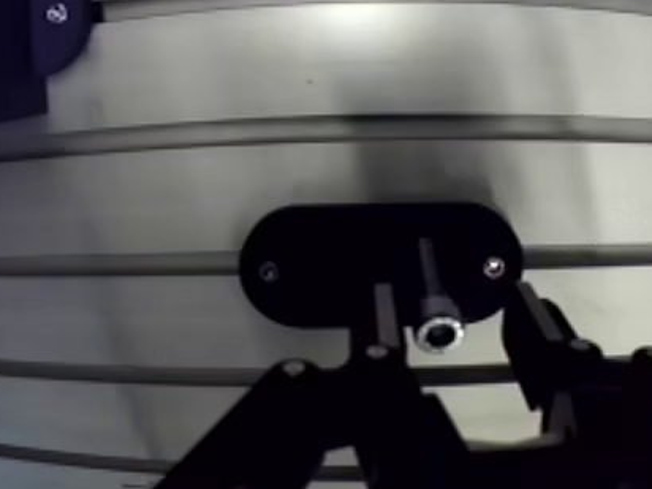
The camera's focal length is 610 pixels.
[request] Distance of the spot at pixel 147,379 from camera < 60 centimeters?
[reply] yes
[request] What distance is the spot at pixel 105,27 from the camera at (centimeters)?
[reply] 20.6 centimeters
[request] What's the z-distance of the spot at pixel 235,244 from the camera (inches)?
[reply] 9.0 inches
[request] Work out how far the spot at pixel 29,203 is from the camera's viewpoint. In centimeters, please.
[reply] 22.8 centimeters
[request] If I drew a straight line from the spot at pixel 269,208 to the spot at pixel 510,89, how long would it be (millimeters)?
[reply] 98 millimeters
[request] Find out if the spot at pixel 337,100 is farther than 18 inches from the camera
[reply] no
